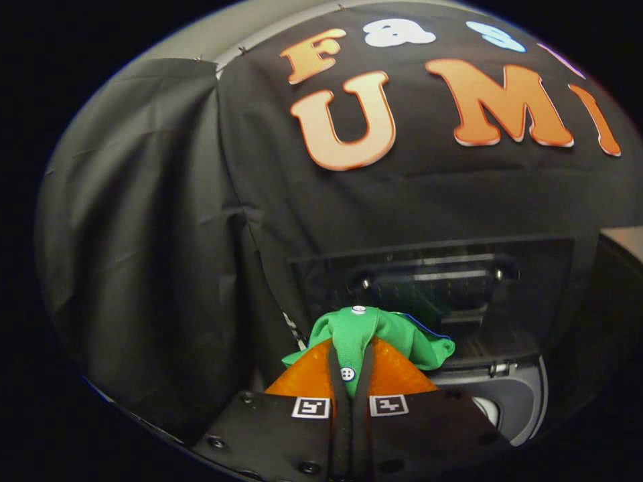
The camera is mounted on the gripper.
1. How far do you reckon the spot at pixel column 307, row 138 is from the spot at pixel column 478, row 214, in mm? Tell me briefly.
Best guess: 560 mm.
2. For the log: distance between the spot at pixel column 277, row 124 and the spot at pixel column 239, row 274, in mm? Tell me briefly.
It comes to 611 mm.
3. From the camera, how far is the spot at pixel column 349, row 196, in mm? Tell me briefly.
Approximately 624 mm.
4. Is it the case that the spot at pixel column 338, row 126 lies farther from the camera than the spot at pixel column 239, row 274? Return a boolean.
False
5. Is the distance from the camera to the spot at pixel column 478, row 214 smaller than the distance from the camera to the spot at pixel column 277, row 124? Return a boolean.
True
6. Depth to the spot at pixel column 267, row 122, please. I need it in mm. Tell me briefly.
It's about 686 mm away.
7. Say the depth of the spot at pixel column 307, row 138. I need it in mm. Tell me briefly.
Estimated at 626 mm.
